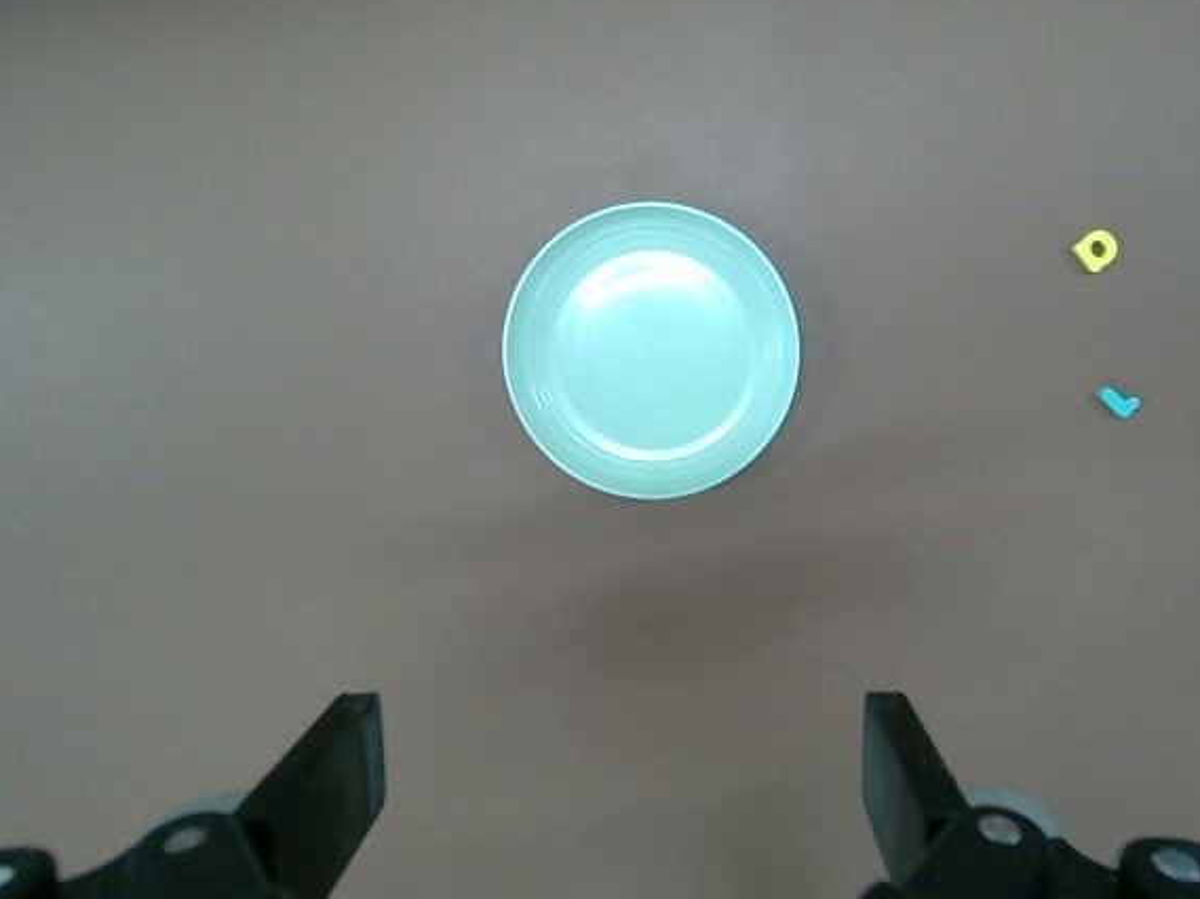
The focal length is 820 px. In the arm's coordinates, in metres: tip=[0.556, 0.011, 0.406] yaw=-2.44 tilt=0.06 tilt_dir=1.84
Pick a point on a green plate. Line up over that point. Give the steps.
Green plate: pixel (650, 338)
Going straight down, the gripper lands at: (676, 411)
Error right in the image ≈ -0.017 m
Error up in the image ≈ 0.050 m
Image right, in the arm's axes = (cos(yaw), sin(yaw)) = (cos(-2.44), sin(-2.44)) = (-0.764, -0.645)
Image up, in the arm's axes = (-sin(yaw), cos(yaw)) = (0.645, -0.764)
Move = error right · image right + error up · image up = -0.017 · (-0.764, -0.645) + 0.050 · (0.645, -0.764) = (0.045, -0.027) m
Goal = tip + move = (0.556, 0.011) + (0.045, -0.027) = (0.601, -0.016) m
Length of the move = √(0.045² + (-0.027)²) = 0.052 m
Lined up to begin with (within 0.02 m)? 0.052 ≥ 0.02, so no
